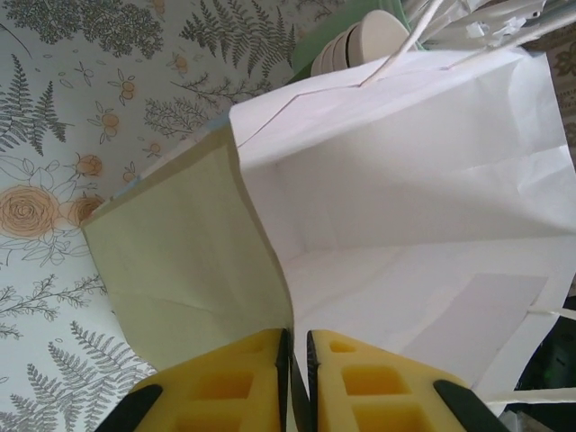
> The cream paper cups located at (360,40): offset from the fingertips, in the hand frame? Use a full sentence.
The displacement from the fingertips to the cream paper cups located at (360,40) in the end-effector frame is 5 cm to the right, 8 cm up and 24 cm forward.
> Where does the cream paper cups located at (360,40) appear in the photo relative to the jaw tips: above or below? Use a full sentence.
The cream paper cups located at (360,40) appears above the jaw tips in the photo.
